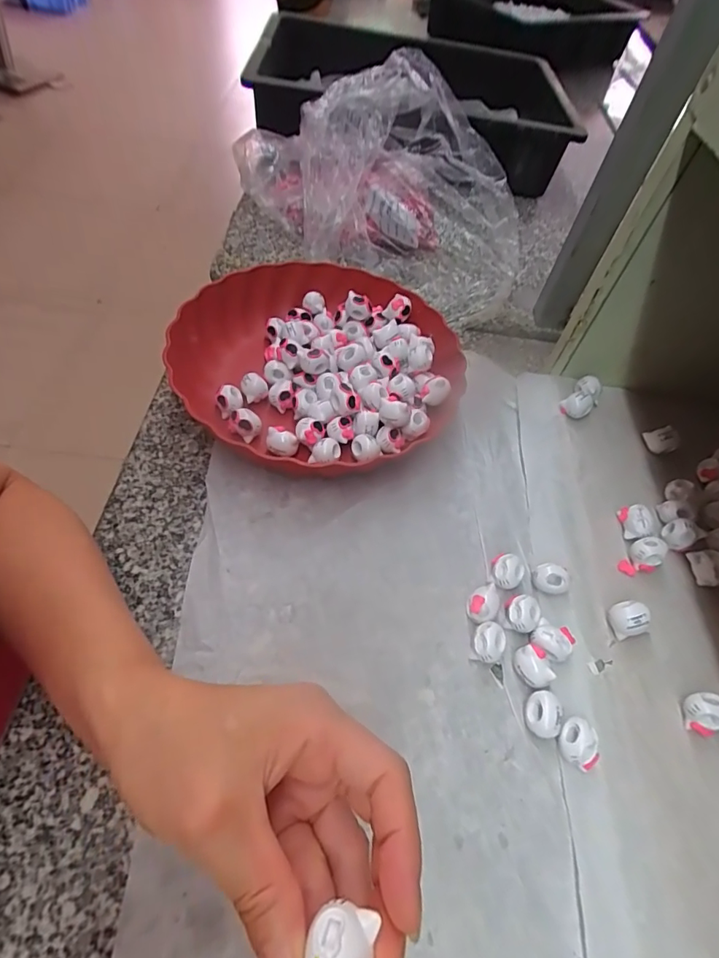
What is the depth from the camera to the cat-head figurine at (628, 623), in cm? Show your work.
Edge pixels: (607, 619), (650, 619)
True size parallel to the image plane ≈ 2.9 cm
Size in the image = 650 - 607 = 43 px
Focal length ≈ 480 px
Distance from the camera = focal length × true size / size in the image = 480 × 2.9 / 43 = 32.4 cm
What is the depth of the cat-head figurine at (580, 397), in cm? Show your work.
Edge pixels: (598, 379), (567, 417)
True size parallel to the image plane ≈ 4.4 cm
Size in the image = √((598 - 567)² + (417 - 379)²) = 49 px
Distance from the camera = focal length × true size / size in the image = 480 × 4.4 / 49 = 43.1 cm
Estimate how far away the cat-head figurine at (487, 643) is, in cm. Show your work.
Edge pixels: (489, 621), (489, 665)
True size parallel to the image plane ≈ 2.9 cm
Size in the image = 665 - 621 = 44 px
Distance from the camera = focal length × true size / size in the image = 480 × 2.9 / 44 = 31.6 cm
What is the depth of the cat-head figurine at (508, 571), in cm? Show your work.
Edge pixels: (508, 553), (508, 590)
True size parallel to the image plane ≈ 2.7 cm
Size in the image = 590 - 553 = 37 px
Distance from the camera = focal length × true size / size in the image = 480 × 2.7 / 37 = 35.0 cm
